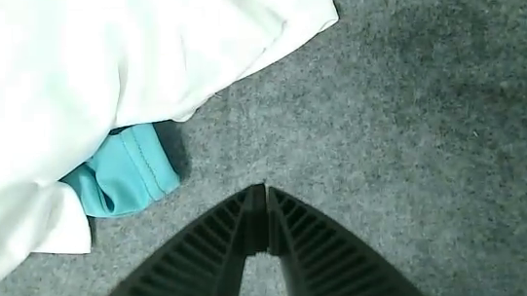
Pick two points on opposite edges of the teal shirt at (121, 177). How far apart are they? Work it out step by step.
Real size ~ 4.2 cm
Edge pixels: (101, 144), (141, 209)
Size in pixels = sqrt((141 - 101)**2 + (209 - 144)**2) = 76 px
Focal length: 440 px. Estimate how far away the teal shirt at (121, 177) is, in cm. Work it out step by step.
Distance from the camera = focal length * real size / size in pixels = 440 * 4.2 / 76 = 24.3 cm
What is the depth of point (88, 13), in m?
0.224
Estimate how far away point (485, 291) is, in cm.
24.6
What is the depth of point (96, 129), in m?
0.229
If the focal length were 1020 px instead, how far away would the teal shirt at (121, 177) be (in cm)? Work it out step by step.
Distance from the camera = focal length * real size / size in pixels = 1020 * 4.2 / 76 = 56.4 cm
